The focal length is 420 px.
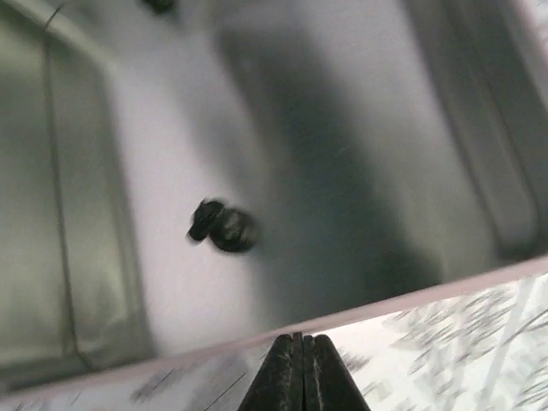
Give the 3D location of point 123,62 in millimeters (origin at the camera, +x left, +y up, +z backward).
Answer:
(72, 68, -201)

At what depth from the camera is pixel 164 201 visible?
178 millimetres

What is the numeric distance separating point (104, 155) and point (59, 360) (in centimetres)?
8.8

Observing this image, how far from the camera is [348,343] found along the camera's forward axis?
0.14 metres

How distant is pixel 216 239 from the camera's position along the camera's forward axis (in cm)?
16.1

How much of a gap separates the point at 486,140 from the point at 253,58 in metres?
0.10

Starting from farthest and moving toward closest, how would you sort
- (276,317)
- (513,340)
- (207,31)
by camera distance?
(207,31), (276,317), (513,340)

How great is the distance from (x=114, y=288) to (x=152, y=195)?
42mm

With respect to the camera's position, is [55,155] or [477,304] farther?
[55,155]

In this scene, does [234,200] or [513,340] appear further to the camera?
[234,200]

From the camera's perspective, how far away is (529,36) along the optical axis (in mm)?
147

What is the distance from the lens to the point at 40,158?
19.0 centimetres

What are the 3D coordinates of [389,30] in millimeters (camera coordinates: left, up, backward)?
(-46, 70, -164)

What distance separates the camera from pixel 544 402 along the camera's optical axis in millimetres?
124

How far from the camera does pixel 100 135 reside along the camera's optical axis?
19.5 cm

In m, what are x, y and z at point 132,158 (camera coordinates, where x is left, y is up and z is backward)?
(0.063, 0.021, -0.188)

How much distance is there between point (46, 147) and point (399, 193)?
0.520ft

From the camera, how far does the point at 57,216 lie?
0.19 m

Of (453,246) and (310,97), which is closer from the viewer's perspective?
(453,246)

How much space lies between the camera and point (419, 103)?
6.07 inches

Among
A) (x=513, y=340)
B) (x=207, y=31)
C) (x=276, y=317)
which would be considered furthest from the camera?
(x=207, y=31)

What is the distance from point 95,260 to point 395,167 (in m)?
0.13

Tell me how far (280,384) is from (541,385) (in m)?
0.10
